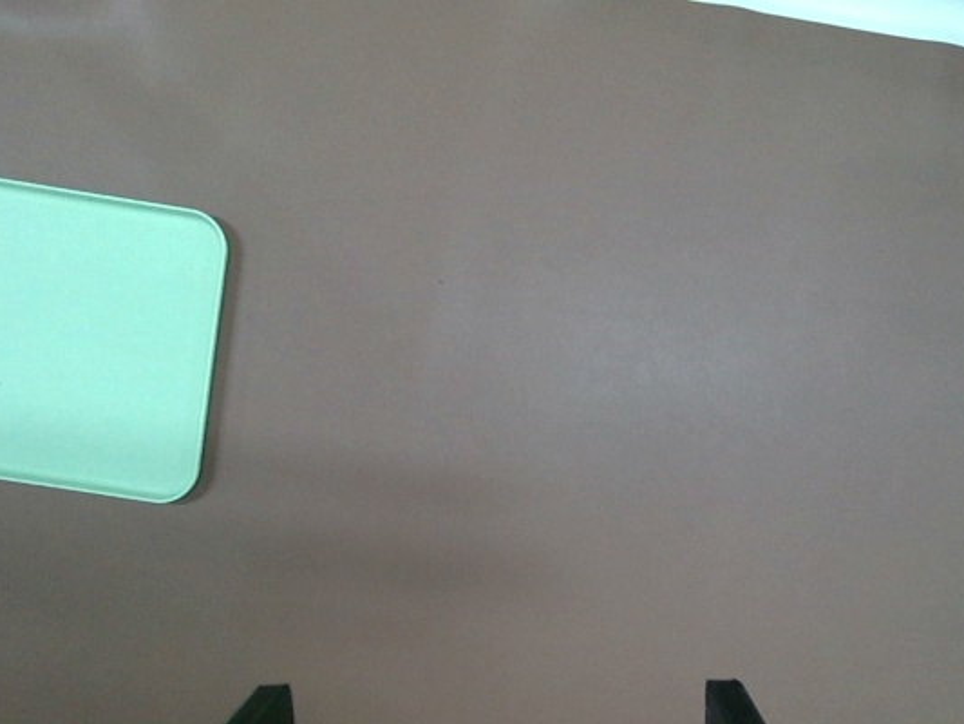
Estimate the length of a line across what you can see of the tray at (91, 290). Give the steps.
Physical size ~ 26.7 cm
Edges: (61, 488), (98, 195)
Size in the image = sqrt((98 - 61)**2 + (488 - 195)**2) = 295 px
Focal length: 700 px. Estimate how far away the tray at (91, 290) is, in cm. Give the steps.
Depth = focal length * physical size / size in the image = 700 * 26.7 / 295 = 63.4 cm
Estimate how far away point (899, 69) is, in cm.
62.3
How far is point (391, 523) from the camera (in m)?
0.64
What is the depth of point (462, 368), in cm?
63.5
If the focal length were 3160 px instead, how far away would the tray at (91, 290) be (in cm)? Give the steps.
Depth = focal length * physical size / size in the image = 3160 * 26.7 / 295 = 286.0 cm
